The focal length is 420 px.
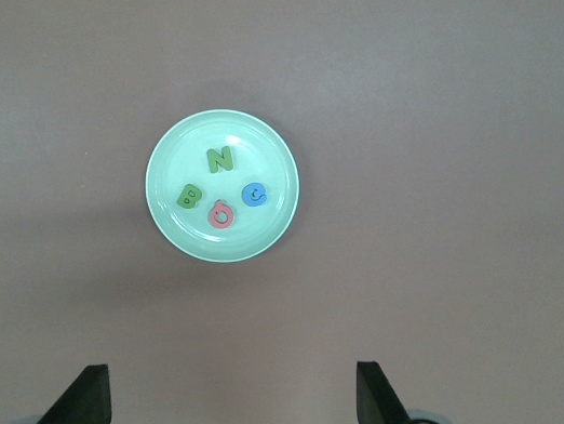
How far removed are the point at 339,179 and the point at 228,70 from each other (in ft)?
0.67

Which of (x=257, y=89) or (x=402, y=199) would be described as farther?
(x=402, y=199)

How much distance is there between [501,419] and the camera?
64.4 centimetres

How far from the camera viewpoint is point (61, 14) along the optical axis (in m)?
0.51

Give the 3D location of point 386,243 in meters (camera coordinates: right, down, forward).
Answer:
(0.144, 0.044, 0.586)

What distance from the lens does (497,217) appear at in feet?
1.93

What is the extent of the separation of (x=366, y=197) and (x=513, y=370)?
0.35 metres

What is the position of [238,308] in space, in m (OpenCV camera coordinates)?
(-0.063, 0.138, 0.593)

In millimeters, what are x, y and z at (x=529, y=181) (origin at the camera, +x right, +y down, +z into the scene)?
(335, -41, 580)

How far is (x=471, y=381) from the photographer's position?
0.63 metres

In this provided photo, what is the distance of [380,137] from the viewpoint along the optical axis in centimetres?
56.1

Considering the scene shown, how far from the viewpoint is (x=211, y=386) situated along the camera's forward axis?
24.08 inches

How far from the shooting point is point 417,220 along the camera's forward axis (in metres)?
0.58

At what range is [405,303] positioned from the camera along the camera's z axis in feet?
1.98

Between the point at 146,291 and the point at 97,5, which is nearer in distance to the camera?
the point at 97,5

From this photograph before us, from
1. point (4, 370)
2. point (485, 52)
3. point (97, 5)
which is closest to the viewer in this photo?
point (97, 5)

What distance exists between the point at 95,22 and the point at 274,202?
1.063ft

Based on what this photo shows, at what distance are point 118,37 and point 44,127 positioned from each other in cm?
15.3

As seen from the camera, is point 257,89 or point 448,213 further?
point 448,213

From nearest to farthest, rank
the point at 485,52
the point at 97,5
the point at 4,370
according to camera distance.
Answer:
1. the point at 97,5
2. the point at 485,52
3. the point at 4,370

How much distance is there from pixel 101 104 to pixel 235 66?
182 mm

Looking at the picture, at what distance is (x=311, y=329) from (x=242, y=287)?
0.387 feet

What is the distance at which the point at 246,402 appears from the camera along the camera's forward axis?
619 millimetres
